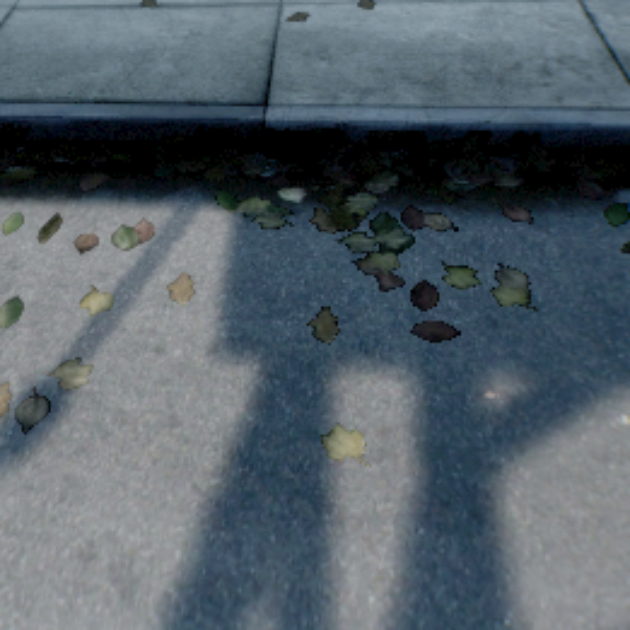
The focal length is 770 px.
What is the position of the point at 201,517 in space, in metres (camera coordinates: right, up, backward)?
(-0.38, -0.63, -2.54)

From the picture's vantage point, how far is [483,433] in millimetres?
2843

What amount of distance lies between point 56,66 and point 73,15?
75cm

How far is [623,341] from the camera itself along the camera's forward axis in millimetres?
3176

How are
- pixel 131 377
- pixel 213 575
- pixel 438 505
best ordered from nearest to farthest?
pixel 213 575 < pixel 438 505 < pixel 131 377

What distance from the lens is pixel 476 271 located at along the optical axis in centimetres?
342

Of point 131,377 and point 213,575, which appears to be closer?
point 213,575

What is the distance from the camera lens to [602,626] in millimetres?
2417

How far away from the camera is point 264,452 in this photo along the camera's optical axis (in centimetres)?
273

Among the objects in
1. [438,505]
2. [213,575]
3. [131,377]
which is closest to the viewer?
[213,575]

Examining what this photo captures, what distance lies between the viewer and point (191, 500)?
2580 millimetres

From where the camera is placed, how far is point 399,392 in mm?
2945

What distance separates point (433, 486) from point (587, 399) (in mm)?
683

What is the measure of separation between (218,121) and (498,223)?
145 cm

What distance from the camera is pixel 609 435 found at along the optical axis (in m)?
2.87

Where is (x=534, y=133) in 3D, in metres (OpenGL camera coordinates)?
(1.04, 0.91, -3.95)

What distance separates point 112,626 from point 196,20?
3.73 m

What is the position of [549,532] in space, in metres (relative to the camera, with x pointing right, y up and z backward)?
(0.67, -0.62, -2.60)

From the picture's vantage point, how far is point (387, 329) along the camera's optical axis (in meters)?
3.16

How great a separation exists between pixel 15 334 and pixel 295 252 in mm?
1261

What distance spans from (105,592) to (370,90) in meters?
2.83
